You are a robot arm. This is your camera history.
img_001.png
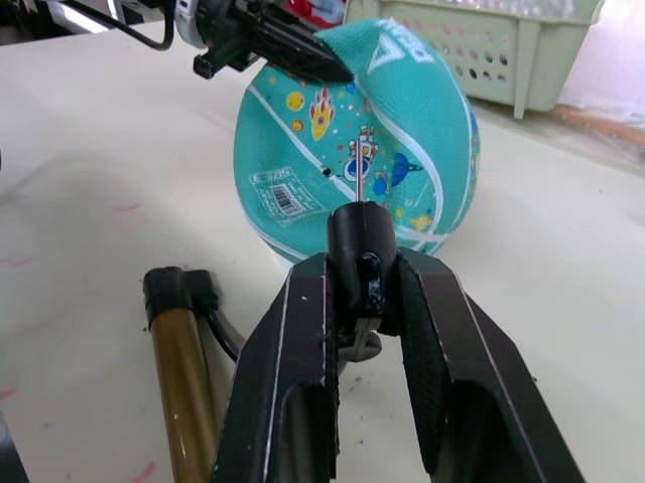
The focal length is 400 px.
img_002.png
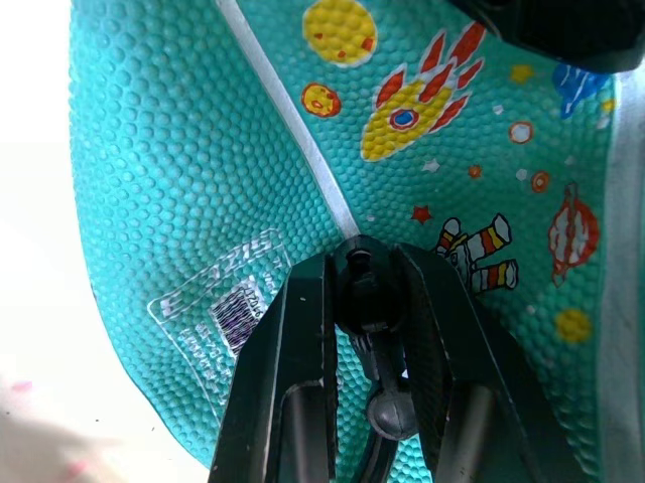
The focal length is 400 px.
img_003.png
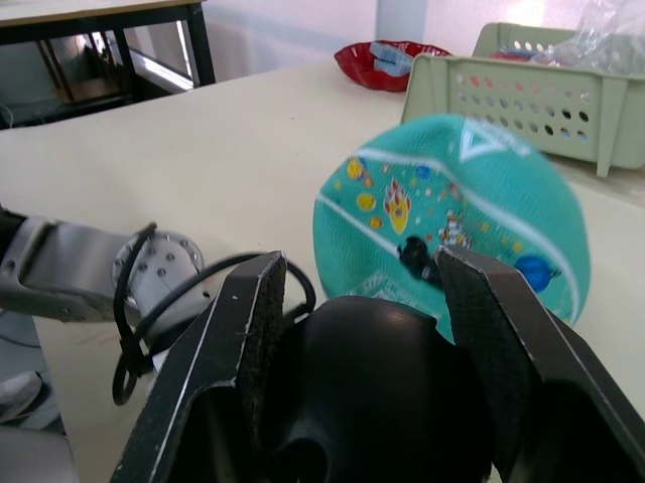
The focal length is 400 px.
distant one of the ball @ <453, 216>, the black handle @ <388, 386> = ball
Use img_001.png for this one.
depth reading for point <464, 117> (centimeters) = 23
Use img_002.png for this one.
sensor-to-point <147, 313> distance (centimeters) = 8
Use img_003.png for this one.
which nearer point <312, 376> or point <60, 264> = point <312, 376>
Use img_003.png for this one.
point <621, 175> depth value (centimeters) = 47
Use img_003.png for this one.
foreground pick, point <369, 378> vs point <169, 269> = point <369, 378>
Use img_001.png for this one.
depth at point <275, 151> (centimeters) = 28
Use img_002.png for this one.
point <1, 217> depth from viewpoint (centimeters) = 12
